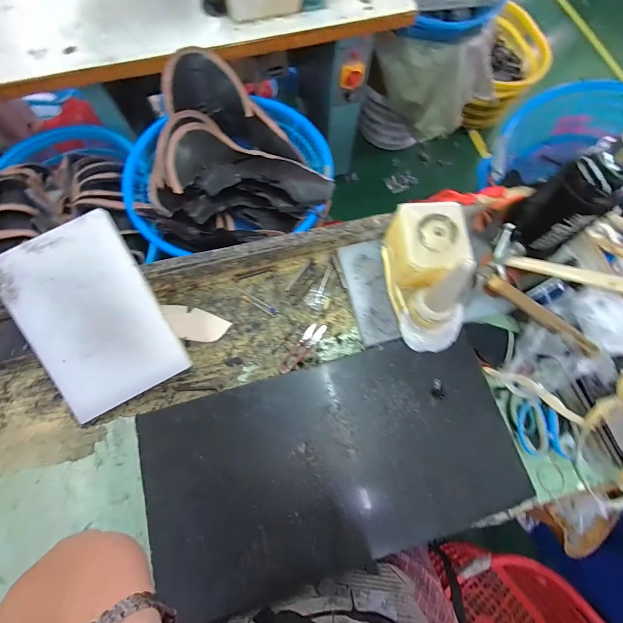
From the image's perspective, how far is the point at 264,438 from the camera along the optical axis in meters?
0.525

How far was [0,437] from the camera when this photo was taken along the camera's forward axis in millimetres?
551

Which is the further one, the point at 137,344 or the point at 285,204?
the point at 285,204

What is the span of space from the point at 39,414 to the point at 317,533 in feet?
1.693

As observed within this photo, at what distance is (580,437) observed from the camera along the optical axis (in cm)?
52.9

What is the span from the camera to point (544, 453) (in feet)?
1.762

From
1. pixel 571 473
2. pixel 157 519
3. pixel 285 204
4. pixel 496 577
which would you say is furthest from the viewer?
pixel 496 577

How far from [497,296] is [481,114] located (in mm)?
1399

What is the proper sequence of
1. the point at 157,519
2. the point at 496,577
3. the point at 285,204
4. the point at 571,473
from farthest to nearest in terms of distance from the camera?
the point at 496,577 > the point at 285,204 > the point at 571,473 > the point at 157,519

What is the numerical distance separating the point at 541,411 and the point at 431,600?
349 millimetres

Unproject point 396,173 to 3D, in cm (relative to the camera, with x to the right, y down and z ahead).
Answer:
(41.1, -66.9, 155.7)

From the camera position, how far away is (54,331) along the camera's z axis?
1.683 feet

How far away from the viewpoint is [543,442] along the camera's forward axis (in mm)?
536

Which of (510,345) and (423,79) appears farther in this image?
(423,79)

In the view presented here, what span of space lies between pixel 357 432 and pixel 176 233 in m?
0.614

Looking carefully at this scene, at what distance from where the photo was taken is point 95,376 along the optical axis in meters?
0.541

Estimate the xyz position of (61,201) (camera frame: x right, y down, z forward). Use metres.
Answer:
(-0.711, -0.314, 0.911)

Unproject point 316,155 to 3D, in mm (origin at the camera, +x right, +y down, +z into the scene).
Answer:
(14, -431, 889)

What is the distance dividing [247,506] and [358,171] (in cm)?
146.7

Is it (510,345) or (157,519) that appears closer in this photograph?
(157,519)

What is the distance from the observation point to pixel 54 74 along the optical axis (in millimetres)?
833

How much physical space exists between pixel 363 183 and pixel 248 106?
0.803 m

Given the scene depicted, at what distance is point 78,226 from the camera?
1.691ft
